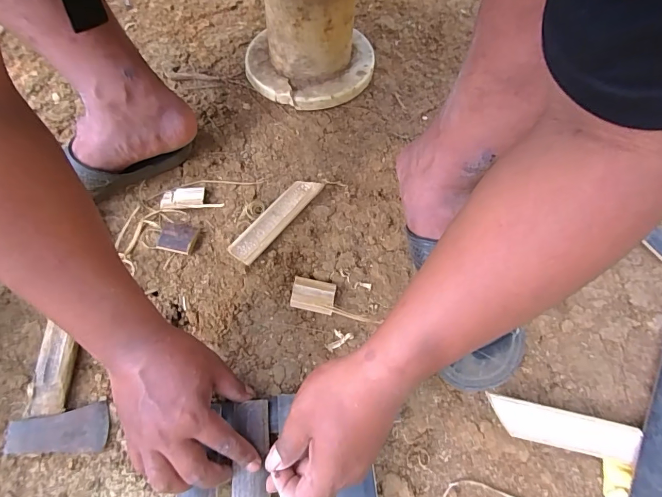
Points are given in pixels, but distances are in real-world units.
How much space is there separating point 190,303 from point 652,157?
426mm

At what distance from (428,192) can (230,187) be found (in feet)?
0.862

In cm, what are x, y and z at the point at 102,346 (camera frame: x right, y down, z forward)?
(-18.3, 7.8, 30.5)

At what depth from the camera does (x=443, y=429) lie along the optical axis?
15.58 inches

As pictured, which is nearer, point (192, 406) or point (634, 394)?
point (192, 406)

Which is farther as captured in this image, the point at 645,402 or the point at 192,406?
the point at 645,402

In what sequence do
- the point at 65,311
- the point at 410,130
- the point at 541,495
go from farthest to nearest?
the point at 410,130 → the point at 541,495 → the point at 65,311

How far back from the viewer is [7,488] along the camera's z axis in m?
0.362

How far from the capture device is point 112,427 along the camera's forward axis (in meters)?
0.386

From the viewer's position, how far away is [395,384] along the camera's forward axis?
281mm

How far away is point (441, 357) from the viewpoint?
27.2 cm

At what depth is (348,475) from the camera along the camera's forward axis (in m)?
0.281

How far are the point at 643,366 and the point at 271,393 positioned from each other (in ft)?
1.253

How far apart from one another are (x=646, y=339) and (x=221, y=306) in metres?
0.462

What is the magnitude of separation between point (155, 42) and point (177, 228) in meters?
0.397

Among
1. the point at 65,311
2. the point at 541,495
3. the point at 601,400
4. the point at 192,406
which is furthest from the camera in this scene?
the point at 601,400

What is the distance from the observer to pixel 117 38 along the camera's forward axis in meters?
0.418

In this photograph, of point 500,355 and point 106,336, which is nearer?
point 106,336

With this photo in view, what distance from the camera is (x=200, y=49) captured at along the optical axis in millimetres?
640

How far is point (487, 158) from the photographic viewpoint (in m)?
0.386

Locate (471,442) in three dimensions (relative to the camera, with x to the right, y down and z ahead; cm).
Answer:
(13.4, 18.7, 39.0)

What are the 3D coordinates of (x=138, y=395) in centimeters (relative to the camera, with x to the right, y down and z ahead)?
(-15.6, 11.9, 31.1)

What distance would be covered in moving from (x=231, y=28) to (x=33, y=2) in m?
0.361
